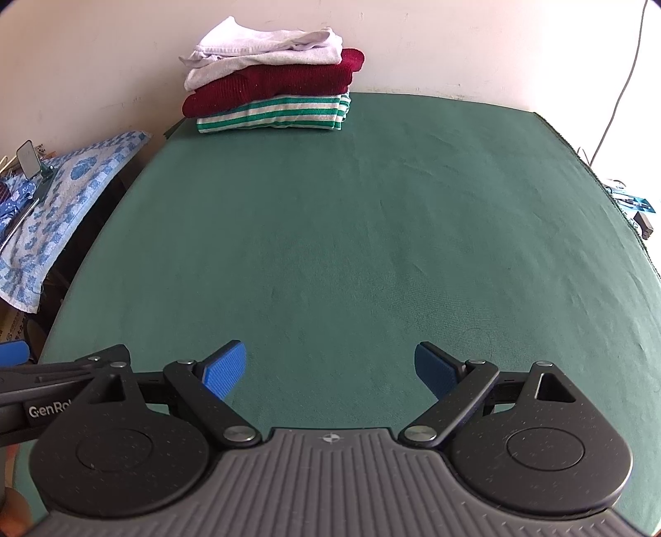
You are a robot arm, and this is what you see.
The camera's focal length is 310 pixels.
Query: Where in the image do you see the white garment, and how far from the camera (in centimetres)?
Result: x=264, y=48, 37.6 cm
Query: What's the camera depth reading for the table at x=372, y=231, in centimetres?
Result: I'd say 30.5 cm.
Query: Find a dark red knit. Give the pixel, then the depth in centimetres.
Result: x=272, y=85, 39.1 cm
